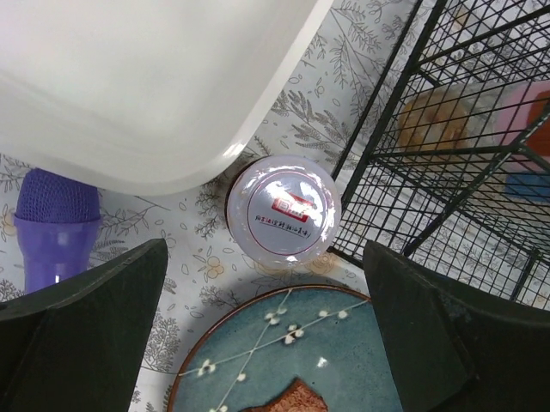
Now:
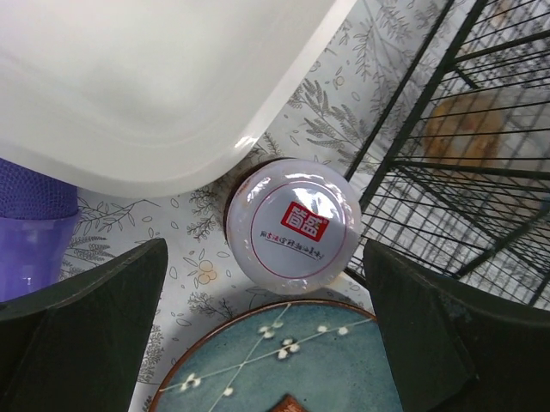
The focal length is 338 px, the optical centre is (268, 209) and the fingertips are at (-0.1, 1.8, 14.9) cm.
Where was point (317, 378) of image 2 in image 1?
[323, 361]
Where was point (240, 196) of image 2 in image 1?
[236, 188]
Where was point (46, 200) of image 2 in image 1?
[75, 207]
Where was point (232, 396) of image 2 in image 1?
[245, 381]
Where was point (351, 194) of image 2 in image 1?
[330, 181]
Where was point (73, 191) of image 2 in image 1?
[95, 198]
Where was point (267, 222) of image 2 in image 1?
[260, 208]
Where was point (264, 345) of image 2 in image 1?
[271, 331]
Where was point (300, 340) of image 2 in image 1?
[304, 325]
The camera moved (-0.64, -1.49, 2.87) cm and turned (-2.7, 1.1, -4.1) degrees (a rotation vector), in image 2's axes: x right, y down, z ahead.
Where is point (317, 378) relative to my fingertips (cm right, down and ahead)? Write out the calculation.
In image 1: (323, 361)
Lens distortion: small
Without the rotation = (323, 361) rotated by (2.7, -1.1, 4.1) degrees = (305, 345)
Shift in y = 345 - 378 = -33 px
Pixels from centre = 345 - 209 = 136 px
Depth = (focal length * move down - pixels from centre * move ahead) / shift = (338 * (-1.49) - 136 * 2.87) / (-33) = (-503.62 - 390.32) / (-33) = -893.94 / (-33) = 27.1 cm
Right of the camera ≈ 4.0 cm
Down from the camera ≈ 13.7 cm
From the fingertips = (right, down, depth) - fingertips = (4.0, 13.7, 27.1) - (-0.1, 1.8, 14.9) = (4.1, 11.9, 12.2) cm
Is that point where the fingertips would close? no
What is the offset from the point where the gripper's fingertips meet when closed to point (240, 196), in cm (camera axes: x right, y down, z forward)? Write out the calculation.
In image 1: (236, 188)
Lens distortion: small
Without the rotation = (236, 188) rotated by (2.7, -1.1, 4.1) degrees = (231, 169)
Shift in y = 169 - 196 = -27 px
Pixels from centre = 169 - 209 = -40 px
Depth = (focal length * move down - pixels from centre * move ahead) / shift = (338 * (-1.49) - (-40) * 2.87) / (-27) = (-503.62 - (-114.8)) / (-27) = -388.82 / (-27) = 14.4 cm
Right of the camera = (x - centre x) * depth / focal length = (240 - 268) * 14.4 / 338 = -1.2 cm
Down from the camera = (y - centre y) * depth / focal length = (196 - 209) * 14.4 / 338 = -0.6 cm
From the fingertips = (right, down, depth) - fingertips = (-1.2, -0.6, 14.4) - (-0.1, 1.8, 14.9) = (-1.1, -2.4, -0.5) cm
Is that point where the fingertips would close? no
